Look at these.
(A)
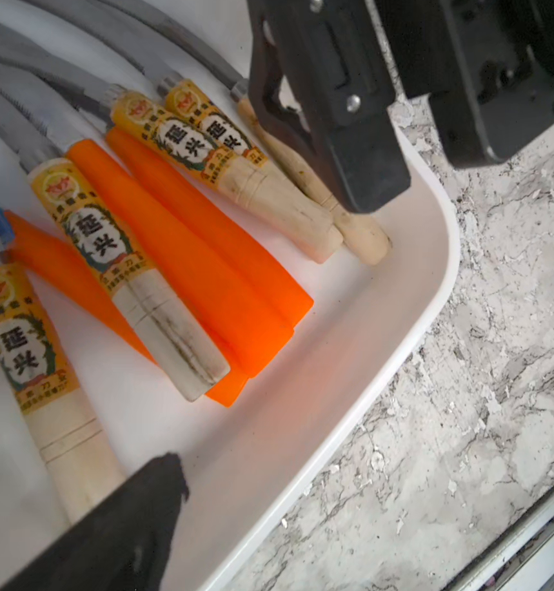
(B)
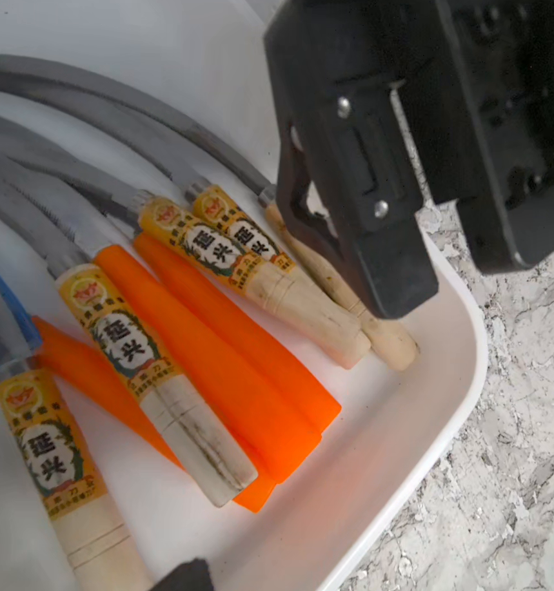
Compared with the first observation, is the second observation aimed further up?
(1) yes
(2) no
1
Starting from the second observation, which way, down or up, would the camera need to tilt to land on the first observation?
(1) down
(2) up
1
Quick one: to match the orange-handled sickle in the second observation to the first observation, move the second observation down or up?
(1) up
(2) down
1
